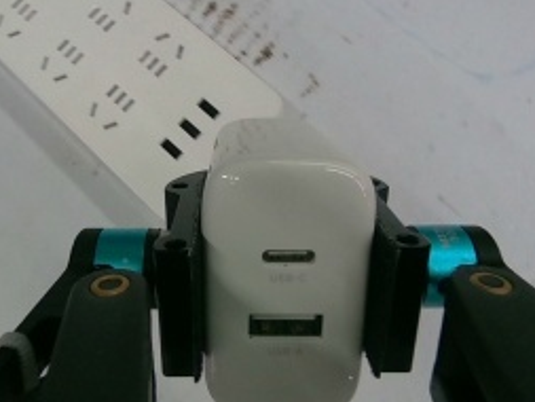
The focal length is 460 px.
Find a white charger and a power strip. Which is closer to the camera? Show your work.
White charger: at (288, 195), depth ≈ 7.8 cm
Power strip: at (138, 81), depth ≈ 24.4 cm
Depths: 7.8 < 24.4
Answer: white charger
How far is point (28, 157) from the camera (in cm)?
27.8
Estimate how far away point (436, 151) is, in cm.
24.3
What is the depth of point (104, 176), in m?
0.268
